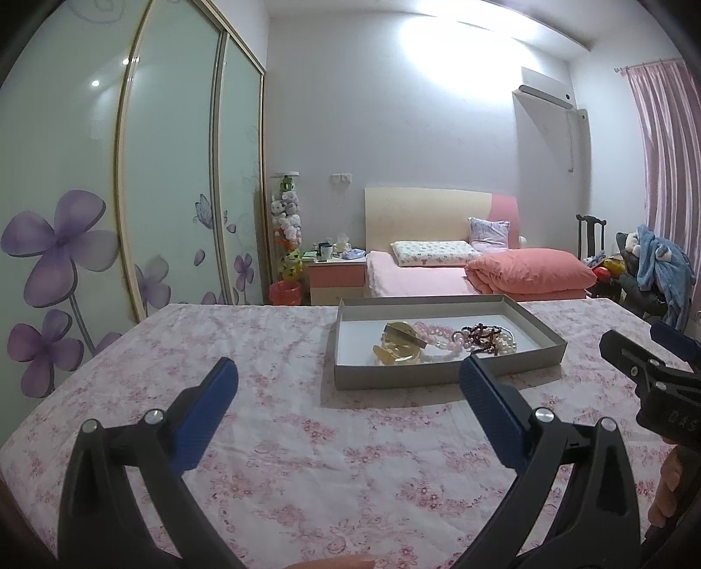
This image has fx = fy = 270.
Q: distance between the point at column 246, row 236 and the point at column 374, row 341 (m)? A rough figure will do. 1.7
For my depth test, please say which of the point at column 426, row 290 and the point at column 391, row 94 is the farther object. point at column 391, row 94
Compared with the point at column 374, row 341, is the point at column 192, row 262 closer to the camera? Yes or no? No
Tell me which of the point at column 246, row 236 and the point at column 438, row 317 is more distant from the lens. point at column 246, row 236
